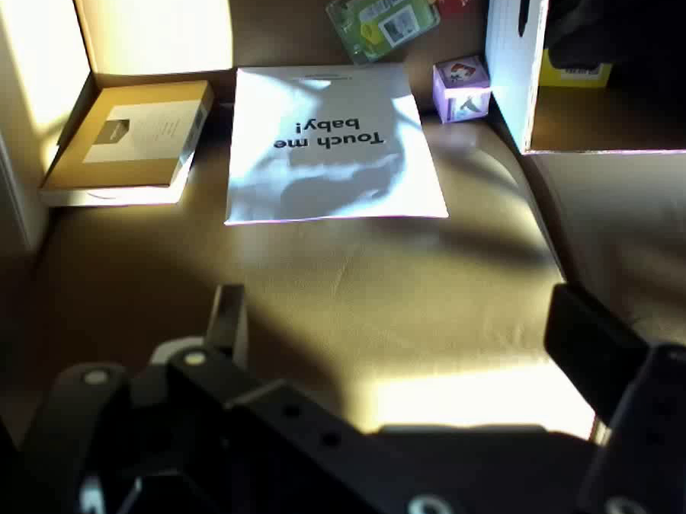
| distance between the point at (494, 85) and the point at (126, 355) (centimeters) | 55 |
| camera-to-white cardboard box located at (510, 68) distance (centimeters) | 65 |
| nearer item, the point at (126, 355) vs the point at (482, 457) | point at (482, 457) |
| point-to-point distance the white cardboard box located at (510, 68)–the point at (482, 457) (centimeters) | 64 |
| shallower of the point at (215, 391) and the point at (381, 283) | point at (215, 391) |
| the point at (8, 200) distance from the point at (215, 391) (centimeters) | 60 |
